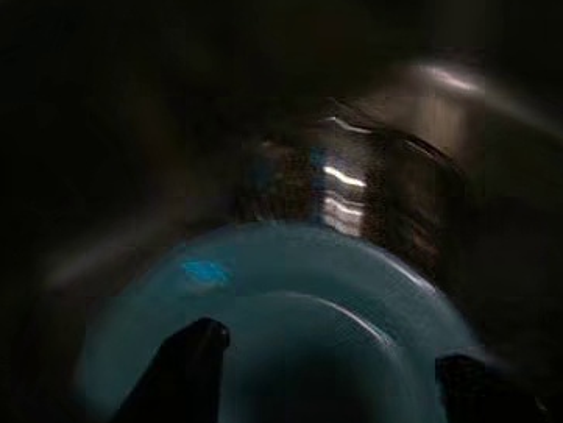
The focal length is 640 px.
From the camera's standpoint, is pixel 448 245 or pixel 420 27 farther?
pixel 420 27

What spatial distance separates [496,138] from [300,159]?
0.199 metres

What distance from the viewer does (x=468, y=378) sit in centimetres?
10.0

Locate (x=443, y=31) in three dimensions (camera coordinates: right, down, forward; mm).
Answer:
(134, -148, 540)

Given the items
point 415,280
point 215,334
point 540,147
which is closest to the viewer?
point 215,334

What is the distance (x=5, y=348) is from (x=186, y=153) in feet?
0.581

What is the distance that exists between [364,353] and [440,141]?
261mm

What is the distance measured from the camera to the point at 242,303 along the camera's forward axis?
0.333m

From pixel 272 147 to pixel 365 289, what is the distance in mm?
137

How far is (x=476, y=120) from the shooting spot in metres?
0.541

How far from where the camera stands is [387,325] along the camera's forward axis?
32.2cm

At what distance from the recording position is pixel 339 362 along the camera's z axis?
32.0cm

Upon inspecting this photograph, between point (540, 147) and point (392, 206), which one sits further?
point (540, 147)

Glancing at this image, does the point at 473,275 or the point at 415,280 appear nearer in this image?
the point at 415,280

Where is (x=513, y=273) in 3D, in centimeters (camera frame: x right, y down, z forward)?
(16.3, 4.4, 44.3)

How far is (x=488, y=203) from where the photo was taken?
48.6 centimetres

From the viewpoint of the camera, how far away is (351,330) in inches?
12.93

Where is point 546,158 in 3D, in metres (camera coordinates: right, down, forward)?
(0.211, -0.042, 0.510)

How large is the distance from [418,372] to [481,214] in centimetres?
20.0

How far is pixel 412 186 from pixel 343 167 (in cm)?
4.7

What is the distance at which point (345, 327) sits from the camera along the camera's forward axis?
0.329m

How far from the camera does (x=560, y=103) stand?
1.708 feet

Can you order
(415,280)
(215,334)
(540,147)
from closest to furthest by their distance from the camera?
(215,334) → (415,280) → (540,147)
